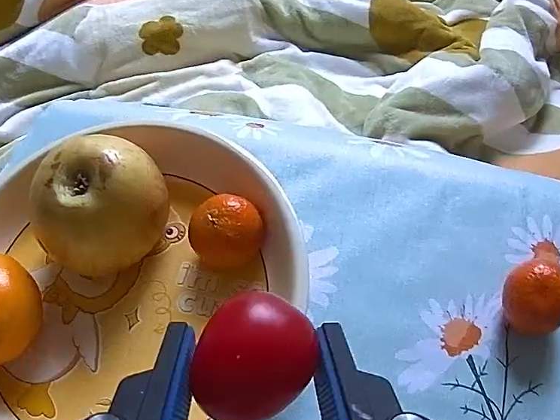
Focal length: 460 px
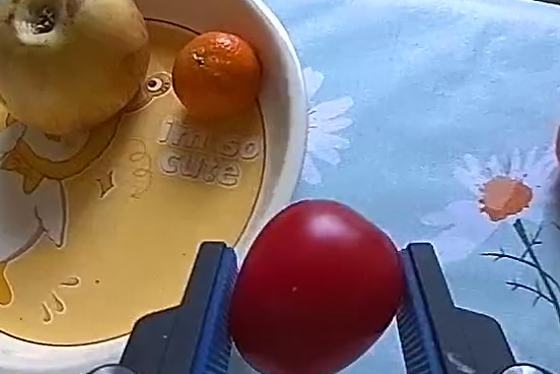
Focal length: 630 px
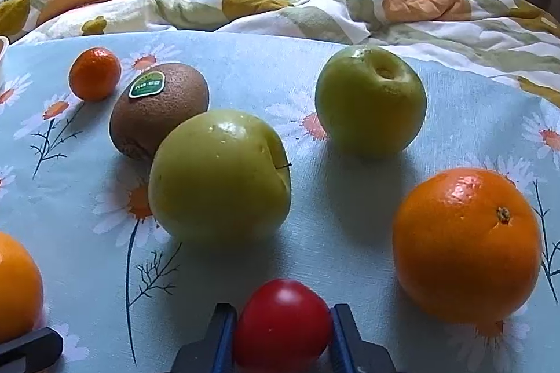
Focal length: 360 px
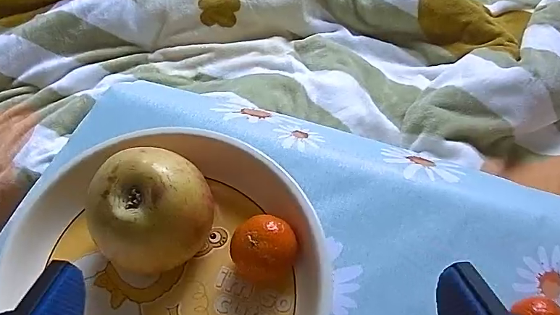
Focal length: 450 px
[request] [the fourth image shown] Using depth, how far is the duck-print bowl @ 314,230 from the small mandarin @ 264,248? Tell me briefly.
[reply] I'd say 2.8 centimetres.
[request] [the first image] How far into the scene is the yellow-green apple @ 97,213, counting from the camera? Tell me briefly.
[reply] I'd say 20.1 centimetres.
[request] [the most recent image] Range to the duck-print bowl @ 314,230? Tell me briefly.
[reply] 22.8 centimetres or so.
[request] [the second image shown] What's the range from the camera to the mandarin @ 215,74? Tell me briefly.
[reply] It's 24.4 centimetres away.
